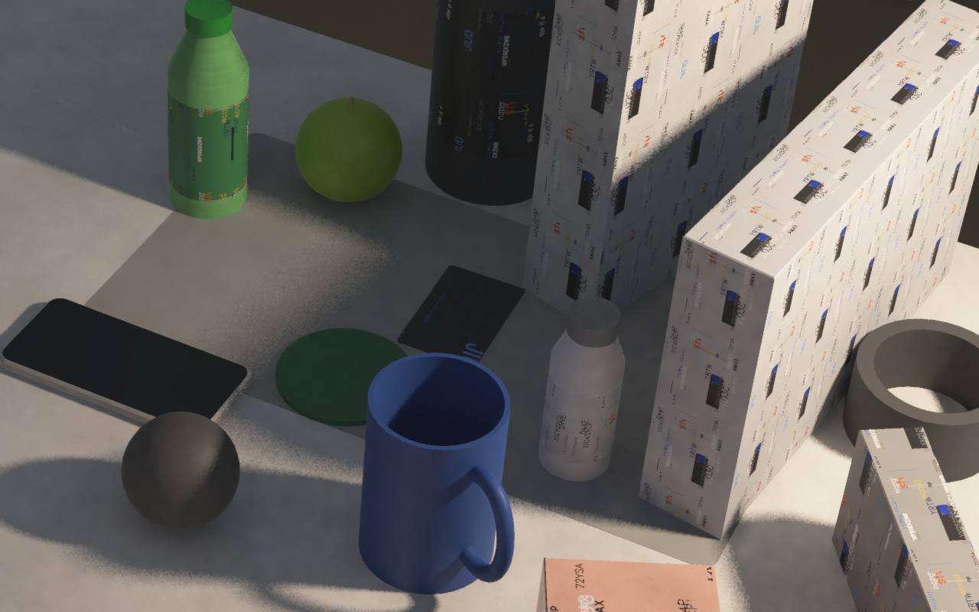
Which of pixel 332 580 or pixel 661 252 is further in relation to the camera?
pixel 661 252

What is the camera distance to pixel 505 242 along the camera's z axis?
5.139 feet

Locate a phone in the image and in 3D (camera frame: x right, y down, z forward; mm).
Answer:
(121, 364), at (-224, 36, 1433)

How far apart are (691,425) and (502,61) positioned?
310 millimetres

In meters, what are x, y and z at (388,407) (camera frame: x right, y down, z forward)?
(-0.056, 0.056, 1.313)

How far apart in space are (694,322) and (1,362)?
0.43 m

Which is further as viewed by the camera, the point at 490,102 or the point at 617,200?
the point at 490,102

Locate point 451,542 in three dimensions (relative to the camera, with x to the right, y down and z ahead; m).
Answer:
(-0.021, 0.130, 1.296)

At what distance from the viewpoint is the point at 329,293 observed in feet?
4.96

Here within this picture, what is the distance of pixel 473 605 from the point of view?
1.32 meters

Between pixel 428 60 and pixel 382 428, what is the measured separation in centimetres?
181.0

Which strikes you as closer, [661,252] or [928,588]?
[928,588]

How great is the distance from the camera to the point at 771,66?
1512 mm

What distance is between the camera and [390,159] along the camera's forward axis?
61.27 inches

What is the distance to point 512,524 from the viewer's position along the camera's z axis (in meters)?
1.26

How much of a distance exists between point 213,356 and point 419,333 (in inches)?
5.25

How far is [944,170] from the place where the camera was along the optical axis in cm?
145.4

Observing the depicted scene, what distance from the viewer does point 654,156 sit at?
1.45 meters
